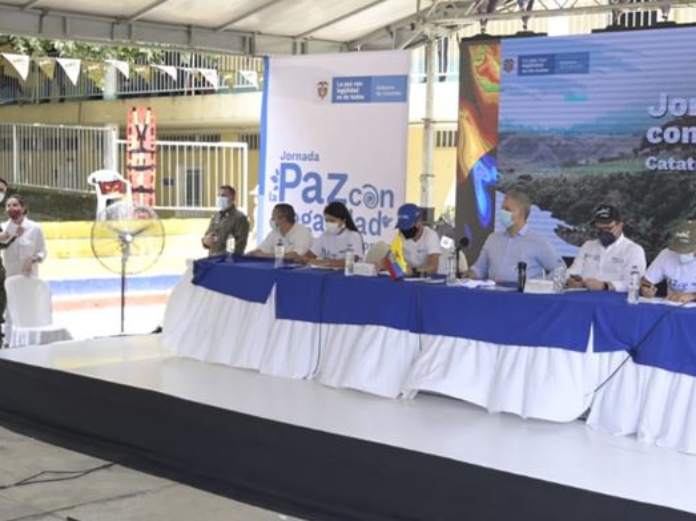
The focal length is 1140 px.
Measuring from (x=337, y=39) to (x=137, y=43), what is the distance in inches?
95.4

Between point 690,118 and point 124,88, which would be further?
point 124,88

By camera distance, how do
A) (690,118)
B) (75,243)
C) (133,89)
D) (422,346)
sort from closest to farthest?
(422,346) → (690,118) → (75,243) → (133,89)

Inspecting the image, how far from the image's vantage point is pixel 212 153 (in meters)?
19.1

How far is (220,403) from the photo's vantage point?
21.0ft

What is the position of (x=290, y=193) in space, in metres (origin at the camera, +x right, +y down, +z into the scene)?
(-0.57, -0.67, 11.36)

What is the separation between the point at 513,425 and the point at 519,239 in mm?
1444

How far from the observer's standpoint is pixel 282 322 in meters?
7.42

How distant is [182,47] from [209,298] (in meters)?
3.84

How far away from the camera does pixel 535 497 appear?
479 centimetres

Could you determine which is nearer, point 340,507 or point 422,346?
point 340,507

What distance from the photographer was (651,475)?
16.6ft

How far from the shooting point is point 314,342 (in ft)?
23.7

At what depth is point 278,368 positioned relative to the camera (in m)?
7.39

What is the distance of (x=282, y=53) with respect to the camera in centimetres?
1178

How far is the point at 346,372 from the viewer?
695cm

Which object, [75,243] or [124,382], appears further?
[75,243]

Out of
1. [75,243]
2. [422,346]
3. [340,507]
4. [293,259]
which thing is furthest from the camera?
[75,243]

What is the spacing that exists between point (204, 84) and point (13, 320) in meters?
13.3

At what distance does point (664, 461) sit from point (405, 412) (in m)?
1.53

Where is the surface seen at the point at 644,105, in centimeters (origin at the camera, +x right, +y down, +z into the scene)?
(276, -144, 1058)

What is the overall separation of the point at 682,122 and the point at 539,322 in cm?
498

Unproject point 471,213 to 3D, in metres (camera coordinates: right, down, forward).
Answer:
(1.28, -0.49, 11.82)
